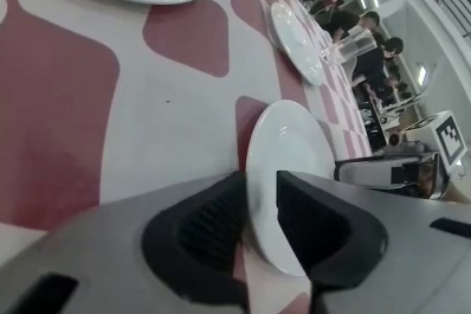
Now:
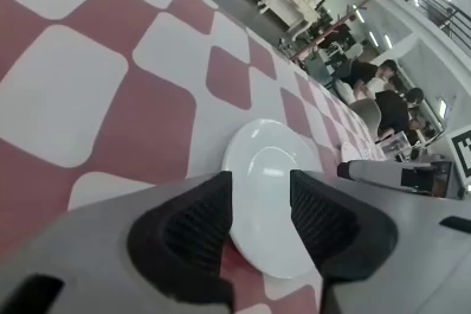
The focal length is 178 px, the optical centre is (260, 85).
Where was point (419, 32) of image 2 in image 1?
out of view
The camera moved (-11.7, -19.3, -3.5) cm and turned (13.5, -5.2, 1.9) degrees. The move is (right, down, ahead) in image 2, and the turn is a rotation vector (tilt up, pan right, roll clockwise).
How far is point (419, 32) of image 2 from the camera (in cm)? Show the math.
In image 1: out of view, so can't triangulate
Estimated depth ≈ 323.0 cm
